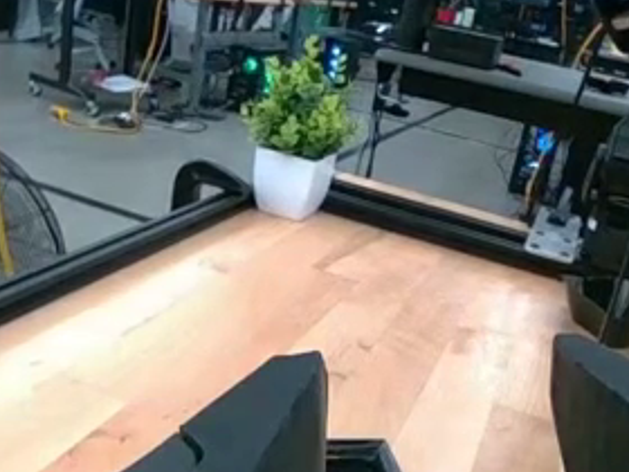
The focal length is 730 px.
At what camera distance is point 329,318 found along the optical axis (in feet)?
1.875

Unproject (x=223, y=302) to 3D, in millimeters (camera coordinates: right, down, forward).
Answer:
(-69, 51, 568)

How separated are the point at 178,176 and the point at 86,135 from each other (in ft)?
11.722

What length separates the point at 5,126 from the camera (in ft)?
13.370

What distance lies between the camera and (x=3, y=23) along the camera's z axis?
15.963ft

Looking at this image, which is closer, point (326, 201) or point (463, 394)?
point (463, 394)

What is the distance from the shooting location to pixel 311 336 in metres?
0.538

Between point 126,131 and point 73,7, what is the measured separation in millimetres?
833

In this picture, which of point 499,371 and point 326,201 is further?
point 326,201

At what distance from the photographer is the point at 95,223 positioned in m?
3.005

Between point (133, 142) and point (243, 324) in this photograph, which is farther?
point (133, 142)

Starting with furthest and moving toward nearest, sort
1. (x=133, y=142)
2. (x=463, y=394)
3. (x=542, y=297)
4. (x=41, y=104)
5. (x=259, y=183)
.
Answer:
(x=41, y=104) → (x=133, y=142) → (x=259, y=183) → (x=542, y=297) → (x=463, y=394)

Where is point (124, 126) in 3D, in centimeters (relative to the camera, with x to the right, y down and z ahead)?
(-114.4, -66.2, 451.3)

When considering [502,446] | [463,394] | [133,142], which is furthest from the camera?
[133,142]

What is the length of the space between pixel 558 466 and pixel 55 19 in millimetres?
4984

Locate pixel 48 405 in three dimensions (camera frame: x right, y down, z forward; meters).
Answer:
(-0.146, 0.094, 0.411)

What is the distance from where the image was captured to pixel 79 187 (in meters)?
3.369

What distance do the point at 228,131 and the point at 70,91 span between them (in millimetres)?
1008

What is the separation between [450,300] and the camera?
2.116ft

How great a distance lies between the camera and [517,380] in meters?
0.522

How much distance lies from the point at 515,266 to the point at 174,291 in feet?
1.196

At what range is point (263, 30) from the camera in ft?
17.124

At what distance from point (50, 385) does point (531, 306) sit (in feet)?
1.373
